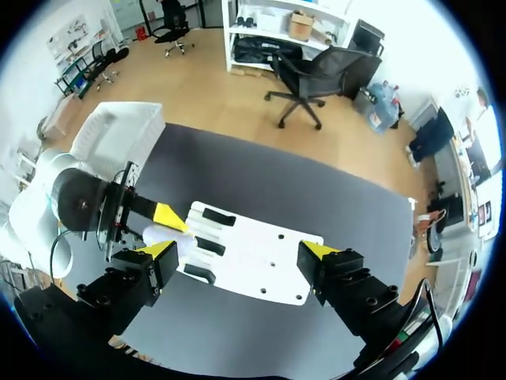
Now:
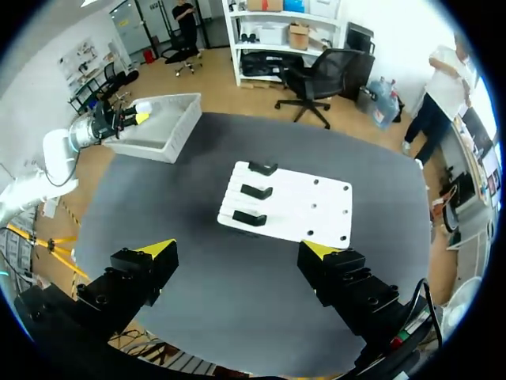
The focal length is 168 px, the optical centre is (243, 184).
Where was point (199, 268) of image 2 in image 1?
[159, 305]
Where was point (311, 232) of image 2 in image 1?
[264, 290]
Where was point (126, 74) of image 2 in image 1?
[117, 51]
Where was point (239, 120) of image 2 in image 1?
[205, 141]
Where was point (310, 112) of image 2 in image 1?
[302, 108]
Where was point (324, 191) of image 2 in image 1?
[288, 248]
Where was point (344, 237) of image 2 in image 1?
[299, 297]
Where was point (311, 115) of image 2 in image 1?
[303, 111]
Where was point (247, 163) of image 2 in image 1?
[204, 206]
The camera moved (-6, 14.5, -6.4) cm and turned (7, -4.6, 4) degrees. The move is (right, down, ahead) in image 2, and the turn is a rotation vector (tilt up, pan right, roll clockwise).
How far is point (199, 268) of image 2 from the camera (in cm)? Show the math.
Same point in image 1: (159, 305)
Lens distortion: too large to triangulate
Depth ≈ 31.5 cm
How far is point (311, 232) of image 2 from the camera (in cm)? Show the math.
Same point in image 1: (264, 290)
Lens distortion: too large to triangulate
Depth ≈ 31.9 cm
